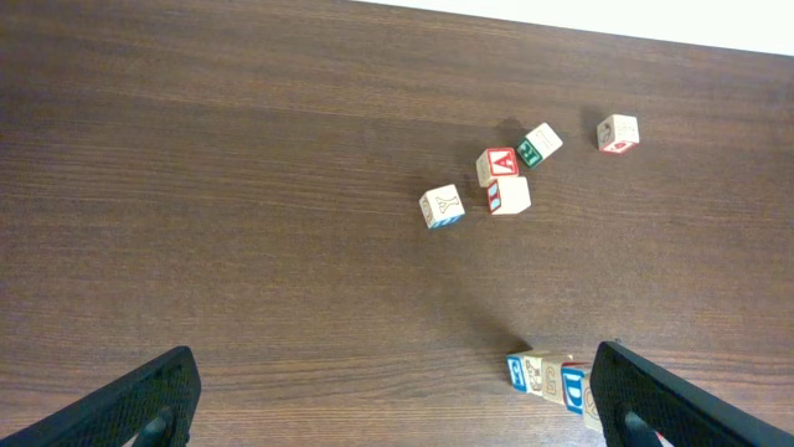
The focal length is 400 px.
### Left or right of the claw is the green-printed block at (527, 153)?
right

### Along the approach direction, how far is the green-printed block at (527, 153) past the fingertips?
34.3 cm

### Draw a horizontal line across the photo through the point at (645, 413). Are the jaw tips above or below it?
above

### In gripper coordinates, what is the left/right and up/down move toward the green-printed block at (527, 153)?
right by 13.6 cm, then down by 4.7 cm

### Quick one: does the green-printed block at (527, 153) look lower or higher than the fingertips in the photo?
higher

